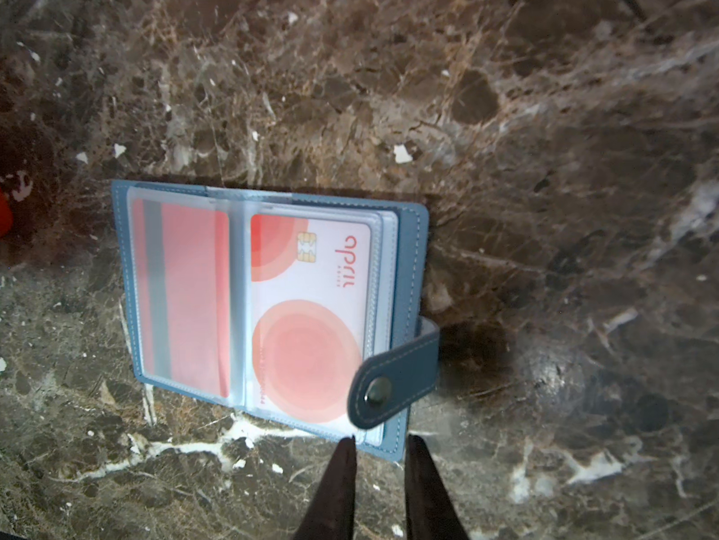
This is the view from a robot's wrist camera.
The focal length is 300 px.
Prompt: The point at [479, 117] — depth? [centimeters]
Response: 10.7 cm

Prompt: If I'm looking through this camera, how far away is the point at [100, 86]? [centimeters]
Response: 16.4 cm

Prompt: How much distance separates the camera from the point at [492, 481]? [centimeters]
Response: 12.2 cm

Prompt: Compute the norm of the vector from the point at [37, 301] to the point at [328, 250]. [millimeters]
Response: 214 mm

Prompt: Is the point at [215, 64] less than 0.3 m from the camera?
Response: Yep

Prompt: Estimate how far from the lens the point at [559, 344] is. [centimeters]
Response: 10.7 cm

